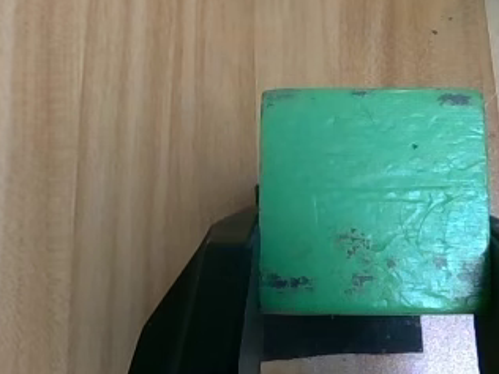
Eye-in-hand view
(1) Depth to the green block, please.
Solution: 0.106 m
(2) width of the green block?
Solution: 0.039 m
